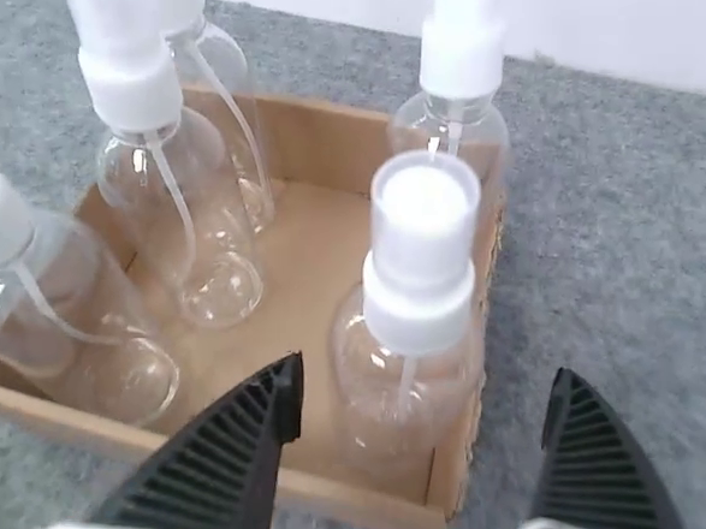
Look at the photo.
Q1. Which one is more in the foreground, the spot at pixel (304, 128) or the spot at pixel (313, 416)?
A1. Closer: the spot at pixel (313, 416)

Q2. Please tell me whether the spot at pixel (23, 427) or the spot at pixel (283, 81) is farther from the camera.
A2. Looks like the spot at pixel (283, 81).

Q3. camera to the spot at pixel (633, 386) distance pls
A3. Depth: 0.22 m.

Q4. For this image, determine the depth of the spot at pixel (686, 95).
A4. Roughly 0.31 m.

